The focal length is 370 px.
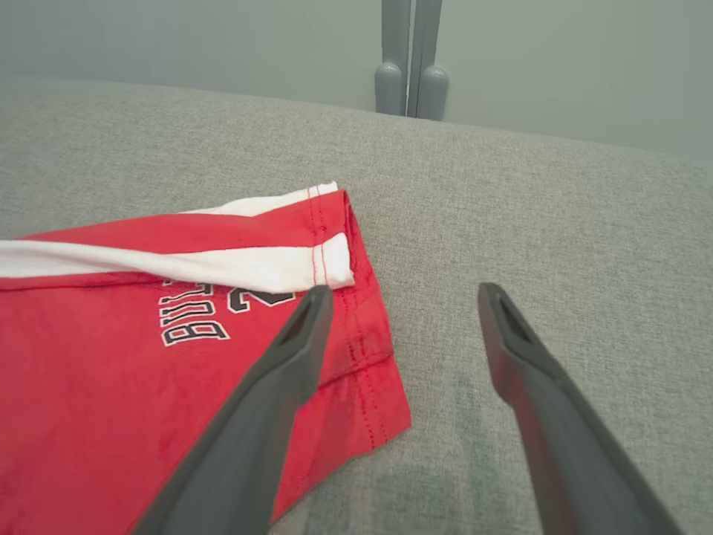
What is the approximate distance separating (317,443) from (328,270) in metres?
0.071

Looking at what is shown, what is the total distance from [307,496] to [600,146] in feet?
0.984

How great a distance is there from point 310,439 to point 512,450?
8.7 centimetres

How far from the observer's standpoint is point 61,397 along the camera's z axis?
0.155 m

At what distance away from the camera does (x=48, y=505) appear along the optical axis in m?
0.135

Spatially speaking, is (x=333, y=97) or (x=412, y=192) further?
(x=333, y=97)

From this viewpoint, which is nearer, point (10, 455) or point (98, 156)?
point (10, 455)

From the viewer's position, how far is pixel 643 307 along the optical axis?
183mm

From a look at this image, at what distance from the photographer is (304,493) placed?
143mm

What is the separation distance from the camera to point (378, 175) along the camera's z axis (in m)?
0.241

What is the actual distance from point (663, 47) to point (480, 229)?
0.438 meters

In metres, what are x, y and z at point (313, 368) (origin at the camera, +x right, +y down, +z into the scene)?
(-0.010, 0.024, 0.089)

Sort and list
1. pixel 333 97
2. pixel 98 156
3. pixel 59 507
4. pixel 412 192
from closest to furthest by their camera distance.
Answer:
pixel 59 507, pixel 412 192, pixel 98 156, pixel 333 97

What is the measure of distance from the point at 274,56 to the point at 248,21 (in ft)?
0.180

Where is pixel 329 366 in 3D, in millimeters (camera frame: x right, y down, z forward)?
(-11, 40, 149)

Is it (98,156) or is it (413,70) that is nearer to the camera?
(98,156)

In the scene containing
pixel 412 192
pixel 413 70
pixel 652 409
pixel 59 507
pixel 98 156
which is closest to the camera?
pixel 59 507

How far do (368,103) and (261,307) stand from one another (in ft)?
1.620

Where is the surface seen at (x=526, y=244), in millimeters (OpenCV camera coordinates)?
(100, -14, 207)

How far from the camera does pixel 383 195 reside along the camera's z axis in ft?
0.757

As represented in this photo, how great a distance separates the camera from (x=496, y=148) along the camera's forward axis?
259 millimetres

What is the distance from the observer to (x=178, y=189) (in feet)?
0.775

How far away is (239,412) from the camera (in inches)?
2.76
